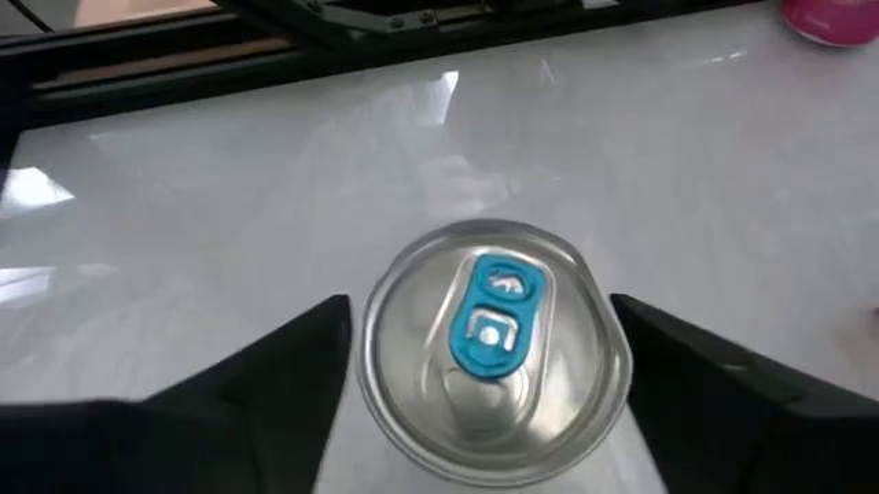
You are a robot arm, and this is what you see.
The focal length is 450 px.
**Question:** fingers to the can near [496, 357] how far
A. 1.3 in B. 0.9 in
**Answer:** B. 0.9 in

